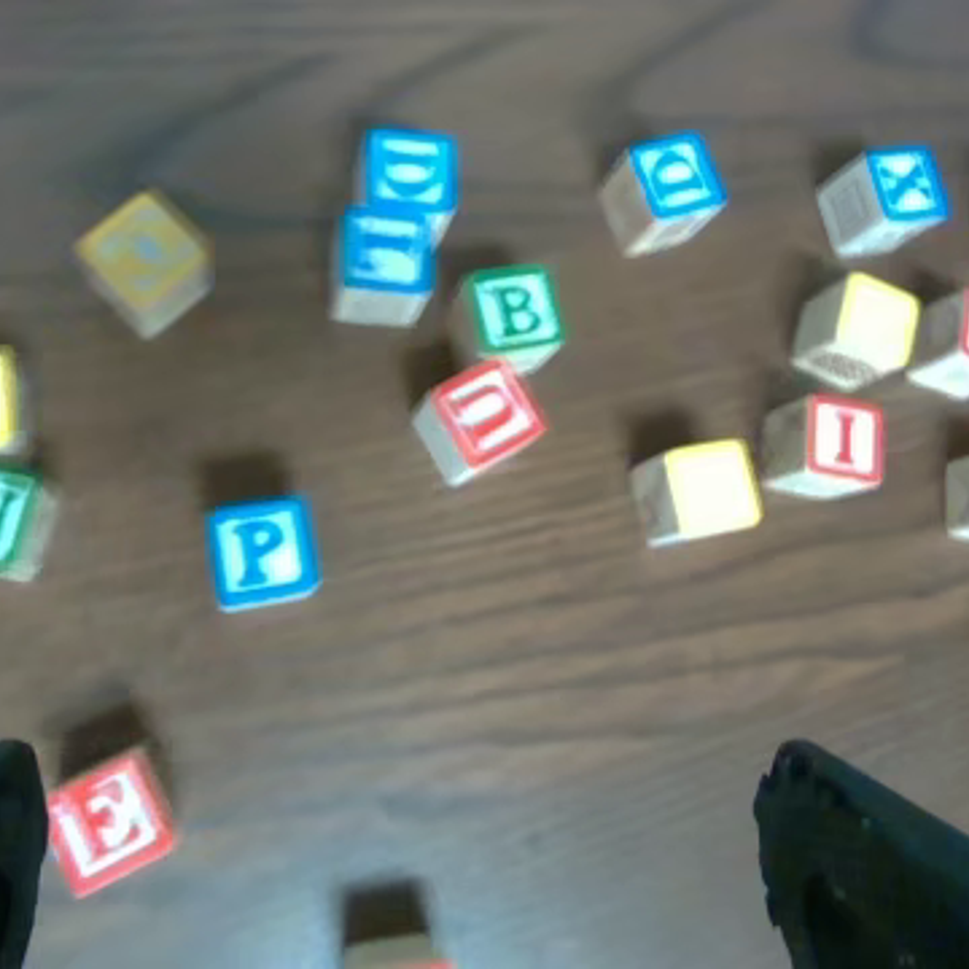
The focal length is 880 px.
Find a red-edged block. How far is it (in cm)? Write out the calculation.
Pixel: (114, 835)
Endpoints: (85, 776), (133, 872)
Size in the image = sqrt((133 - 85)^2 + (872 - 776)^2) = 107 px
Real size ≈ 3.1 cm
Depth = focal length * real size / size in the image = 880 * 3.1 / 107 = 25.5 cm
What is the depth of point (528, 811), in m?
0.301
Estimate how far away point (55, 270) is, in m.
0.307
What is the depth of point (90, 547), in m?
0.292
